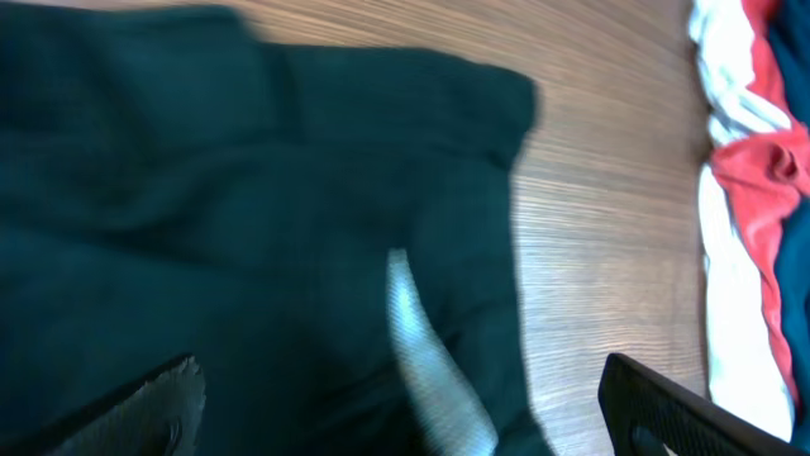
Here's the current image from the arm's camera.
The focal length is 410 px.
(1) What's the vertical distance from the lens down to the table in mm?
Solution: 199
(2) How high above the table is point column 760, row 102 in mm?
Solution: 36
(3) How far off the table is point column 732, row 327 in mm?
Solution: 17
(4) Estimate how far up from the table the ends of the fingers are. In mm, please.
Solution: 113
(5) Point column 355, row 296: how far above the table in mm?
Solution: 0
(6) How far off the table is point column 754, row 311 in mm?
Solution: 27
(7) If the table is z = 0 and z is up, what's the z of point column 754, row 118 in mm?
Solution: 32
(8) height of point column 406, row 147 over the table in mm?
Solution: 0
